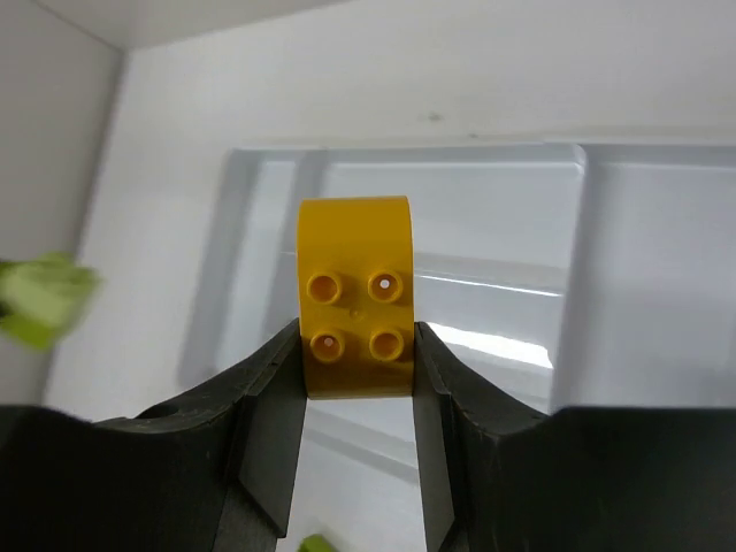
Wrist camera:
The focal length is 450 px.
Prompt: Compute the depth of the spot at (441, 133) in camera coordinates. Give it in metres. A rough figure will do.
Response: around 0.41 m

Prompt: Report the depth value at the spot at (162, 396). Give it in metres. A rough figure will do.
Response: around 0.54 m

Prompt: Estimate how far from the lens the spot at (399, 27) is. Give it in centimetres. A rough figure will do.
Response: around 45 cm

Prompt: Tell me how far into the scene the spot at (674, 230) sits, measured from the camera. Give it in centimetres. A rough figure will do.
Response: around 30 cm

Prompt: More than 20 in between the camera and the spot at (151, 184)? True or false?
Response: true

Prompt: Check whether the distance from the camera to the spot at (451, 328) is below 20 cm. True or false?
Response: false

